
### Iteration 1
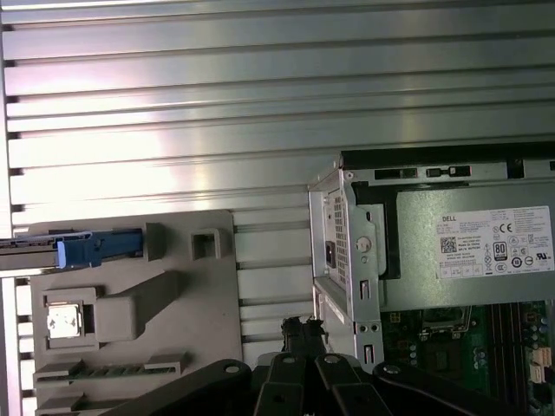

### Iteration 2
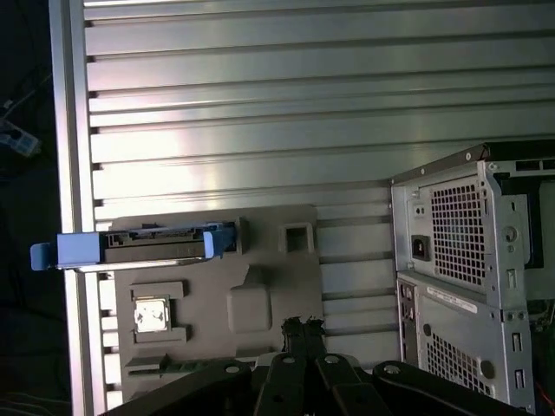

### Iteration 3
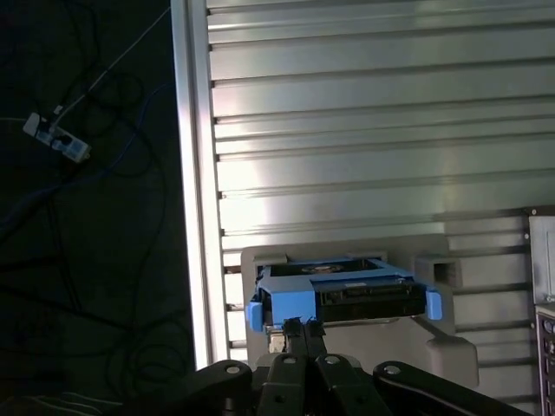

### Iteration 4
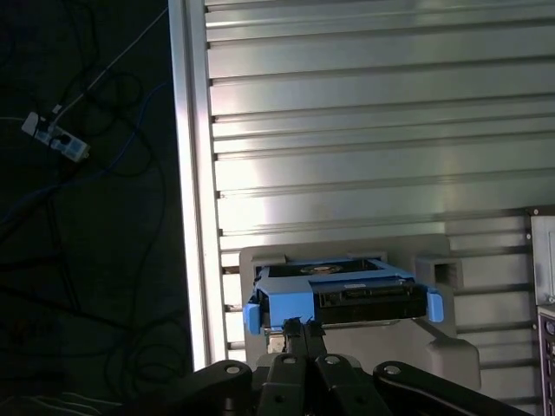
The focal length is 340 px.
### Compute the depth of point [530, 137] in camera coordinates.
about 35.5 centimetres

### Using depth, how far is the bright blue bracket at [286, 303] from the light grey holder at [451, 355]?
about 11.0 centimetres

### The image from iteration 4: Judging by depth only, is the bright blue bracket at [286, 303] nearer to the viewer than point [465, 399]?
no

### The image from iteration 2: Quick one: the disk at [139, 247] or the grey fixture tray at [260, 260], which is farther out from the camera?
the grey fixture tray

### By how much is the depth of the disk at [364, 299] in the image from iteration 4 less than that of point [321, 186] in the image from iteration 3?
15.8 centimetres

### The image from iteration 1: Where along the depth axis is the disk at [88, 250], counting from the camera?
about 22.5 centimetres

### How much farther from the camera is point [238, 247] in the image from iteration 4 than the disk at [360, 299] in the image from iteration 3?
15.0 centimetres

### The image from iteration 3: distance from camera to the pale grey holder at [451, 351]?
about 21.5 centimetres

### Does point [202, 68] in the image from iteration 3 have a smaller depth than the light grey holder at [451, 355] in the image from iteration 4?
no

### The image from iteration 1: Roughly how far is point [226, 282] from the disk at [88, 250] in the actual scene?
about 16.4 centimetres

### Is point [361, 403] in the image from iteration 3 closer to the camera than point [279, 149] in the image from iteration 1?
yes

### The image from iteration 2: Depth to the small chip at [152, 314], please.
about 34.5 centimetres

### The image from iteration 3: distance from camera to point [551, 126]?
about 35.9 centimetres

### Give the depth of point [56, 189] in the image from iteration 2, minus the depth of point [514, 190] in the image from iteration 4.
81.6 centimetres

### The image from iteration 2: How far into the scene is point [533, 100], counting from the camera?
about 38.3 centimetres

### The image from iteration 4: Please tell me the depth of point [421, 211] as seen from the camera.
about 35.5 centimetres

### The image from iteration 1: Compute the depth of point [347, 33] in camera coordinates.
about 37.9 centimetres

